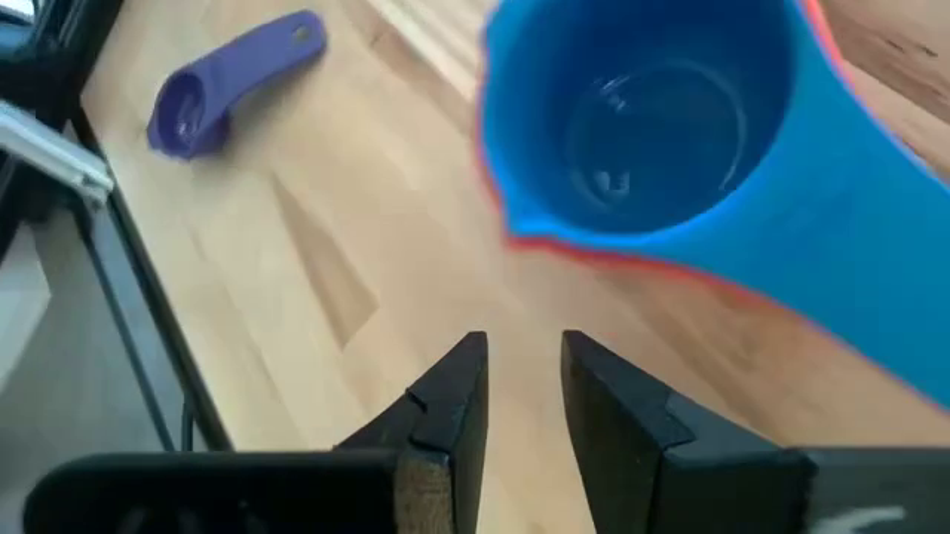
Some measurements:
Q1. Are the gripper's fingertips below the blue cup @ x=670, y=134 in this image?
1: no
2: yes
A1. 2

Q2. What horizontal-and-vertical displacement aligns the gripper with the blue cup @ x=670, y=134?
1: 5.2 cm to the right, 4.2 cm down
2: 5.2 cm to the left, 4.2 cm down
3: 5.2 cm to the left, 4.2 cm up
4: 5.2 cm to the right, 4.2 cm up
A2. 4

